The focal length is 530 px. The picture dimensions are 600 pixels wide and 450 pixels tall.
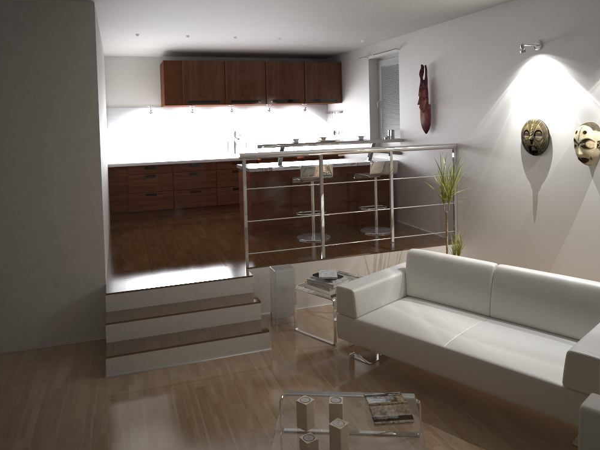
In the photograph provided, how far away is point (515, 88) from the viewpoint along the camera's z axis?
4582 millimetres

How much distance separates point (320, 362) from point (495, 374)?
1.35 meters

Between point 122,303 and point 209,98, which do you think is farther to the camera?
point 209,98

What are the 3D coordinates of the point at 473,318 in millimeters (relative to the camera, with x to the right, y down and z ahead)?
(1191, 630, 3779)

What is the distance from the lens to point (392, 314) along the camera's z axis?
3.90 m

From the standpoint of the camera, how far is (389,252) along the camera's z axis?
5.44m

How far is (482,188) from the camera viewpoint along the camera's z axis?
519cm

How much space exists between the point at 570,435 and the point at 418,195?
3519 millimetres

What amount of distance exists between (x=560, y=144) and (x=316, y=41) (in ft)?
11.4

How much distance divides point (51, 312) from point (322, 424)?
270cm

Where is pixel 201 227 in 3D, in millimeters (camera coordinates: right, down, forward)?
(-1250, 26, 6836)

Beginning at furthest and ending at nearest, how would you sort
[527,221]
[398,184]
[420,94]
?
[398,184] → [420,94] → [527,221]

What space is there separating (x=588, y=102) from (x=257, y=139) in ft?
17.7

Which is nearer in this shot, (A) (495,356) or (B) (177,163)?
(A) (495,356)

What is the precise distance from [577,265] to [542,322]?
981mm

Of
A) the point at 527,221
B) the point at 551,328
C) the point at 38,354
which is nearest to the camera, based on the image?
the point at 551,328

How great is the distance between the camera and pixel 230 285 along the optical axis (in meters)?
4.69

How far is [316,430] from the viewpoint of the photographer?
111 inches

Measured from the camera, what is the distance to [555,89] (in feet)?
13.6

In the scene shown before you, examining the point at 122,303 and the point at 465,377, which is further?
the point at 122,303

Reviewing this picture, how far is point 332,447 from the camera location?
2.63m

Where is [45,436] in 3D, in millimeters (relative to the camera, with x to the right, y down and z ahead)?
(-1475, 1204, 3307)

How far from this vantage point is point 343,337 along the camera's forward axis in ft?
13.2
